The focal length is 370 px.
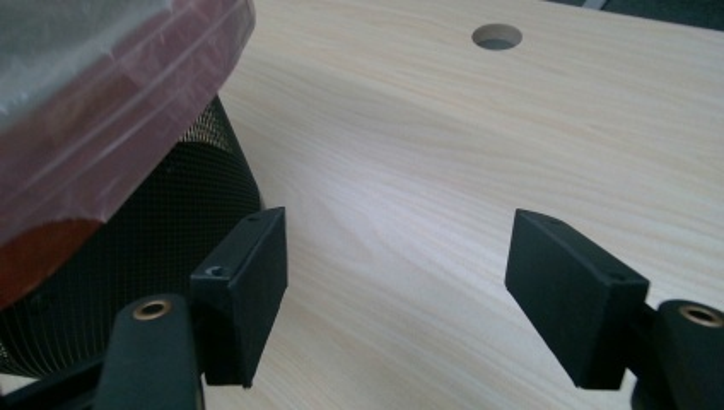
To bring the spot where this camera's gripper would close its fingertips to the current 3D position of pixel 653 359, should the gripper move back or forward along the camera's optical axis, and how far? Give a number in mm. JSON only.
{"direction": "back", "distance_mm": 50}

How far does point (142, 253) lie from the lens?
19.5 cm

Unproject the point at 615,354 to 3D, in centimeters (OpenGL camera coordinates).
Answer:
(4.9, -2.9, -7.0)

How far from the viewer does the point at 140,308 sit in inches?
2.57

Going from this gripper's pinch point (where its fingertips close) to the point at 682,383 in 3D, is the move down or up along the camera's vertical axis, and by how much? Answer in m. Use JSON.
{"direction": "down", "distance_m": 0.019}

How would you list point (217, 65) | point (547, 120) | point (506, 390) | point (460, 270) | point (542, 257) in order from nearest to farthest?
point (542, 257) → point (217, 65) → point (506, 390) → point (460, 270) → point (547, 120)

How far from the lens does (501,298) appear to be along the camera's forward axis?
22.7cm

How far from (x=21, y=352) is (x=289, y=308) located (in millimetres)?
131

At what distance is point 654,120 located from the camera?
28.9cm

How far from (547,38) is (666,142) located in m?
0.156

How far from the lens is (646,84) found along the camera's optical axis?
0.313m

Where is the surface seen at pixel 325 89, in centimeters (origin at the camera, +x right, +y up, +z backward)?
(-3.6, 11.4, -36.6)

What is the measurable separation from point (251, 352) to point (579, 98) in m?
0.338

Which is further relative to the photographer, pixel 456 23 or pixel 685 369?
pixel 456 23

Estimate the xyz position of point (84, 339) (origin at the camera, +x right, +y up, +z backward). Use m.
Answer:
(-0.139, -0.067, -0.185)

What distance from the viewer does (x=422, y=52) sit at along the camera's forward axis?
0.381 metres

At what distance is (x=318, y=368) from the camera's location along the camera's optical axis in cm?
21.7

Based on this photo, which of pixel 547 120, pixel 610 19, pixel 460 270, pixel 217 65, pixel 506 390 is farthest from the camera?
pixel 610 19

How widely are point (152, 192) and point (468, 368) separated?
19.5 centimetres

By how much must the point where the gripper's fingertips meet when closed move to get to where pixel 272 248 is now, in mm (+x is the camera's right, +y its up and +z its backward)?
(-30, -4, 23)

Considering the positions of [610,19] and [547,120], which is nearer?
[547,120]

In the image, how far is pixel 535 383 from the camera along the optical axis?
0.650 ft

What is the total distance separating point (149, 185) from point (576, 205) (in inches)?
10.47

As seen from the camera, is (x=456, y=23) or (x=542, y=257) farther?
(x=456, y=23)

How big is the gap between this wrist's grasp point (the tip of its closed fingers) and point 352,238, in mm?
155

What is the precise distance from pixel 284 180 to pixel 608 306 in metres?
0.265

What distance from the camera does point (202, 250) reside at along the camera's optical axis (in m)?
0.234
